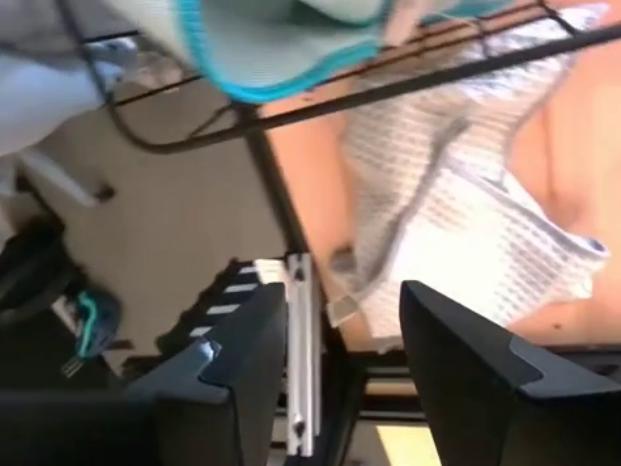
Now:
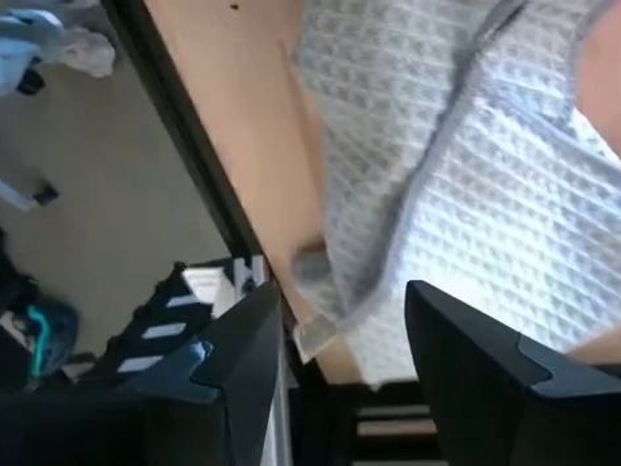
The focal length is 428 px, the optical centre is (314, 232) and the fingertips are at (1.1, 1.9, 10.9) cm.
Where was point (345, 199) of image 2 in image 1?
[367, 221]
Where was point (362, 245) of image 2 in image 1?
[375, 250]
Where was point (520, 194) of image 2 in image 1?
[473, 224]
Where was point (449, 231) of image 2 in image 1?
[428, 243]
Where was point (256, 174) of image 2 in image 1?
[311, 199]
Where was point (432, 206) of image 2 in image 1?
[417, 228]
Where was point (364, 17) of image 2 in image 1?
[382, 122]
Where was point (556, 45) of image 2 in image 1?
[496, 138]
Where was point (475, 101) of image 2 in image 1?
[443, 170]
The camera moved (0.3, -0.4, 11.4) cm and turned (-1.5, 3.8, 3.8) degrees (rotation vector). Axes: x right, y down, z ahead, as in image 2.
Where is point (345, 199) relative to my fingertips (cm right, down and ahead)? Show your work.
Match in image 1: (367, 221)
Lens distortion: small
Without the rotation = (367, 221) rotated by (1.5, -3.8, -3.8) degrees = (337, 207)
Shift in x = 337 - 345 = -8 px, too small to triangulate
Depth ≈ 17.3 cm
Right of the camera = (x - centre x) * depth / focal length = (345 - 314) * 17.3 / 428 = 1.3 cm
Down from the camera = (y - centre y) * depth / focal length = (199 - 232) * 17.3 / 428 = -1.3 cm
From the fingertips = (right, down, depth) - fingertips = (1.3, -1.3, 17.3) - (1.1, 1.9, 10.9) = (0.2, -3.2, 6.4) cm
Between the fingers? no
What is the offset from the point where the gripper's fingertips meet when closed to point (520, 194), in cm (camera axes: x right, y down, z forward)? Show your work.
Match in image 1: (473, 224)
Lens distortion: small
Without the rotation = (473, 224) rotated by (1.5, -3.8, -3.8) degrees = (440, 204)
Shift in x = 440 - 520 = -80 px
Pixels from centre = 440 - 314 = 126 px
Depth = (focal length * move right - pixels from centre * move ahead) / shift = (428 * 0.3 - 126 * 11.4) / (-80) = (128.4 - 1436.4) / (-80) = -1308 / (-80) = 16.4 cm
Right of the camera = (x - centre x) * depth / focal length = (520 - 314) * 16.4 / 428 = 7.9 cm
Down from the camera = (y - centre y) * depth / focal length = (194 - 232) * 16.4 / 428 = -1.5 cm
From the fingertips = (right, down, depth) - fingertips = (7.9, -1.5, 16.4) - (1.1, 1.9, 10.9) = (6.8, -3.4, 5.5) cm
Between the fingers? no
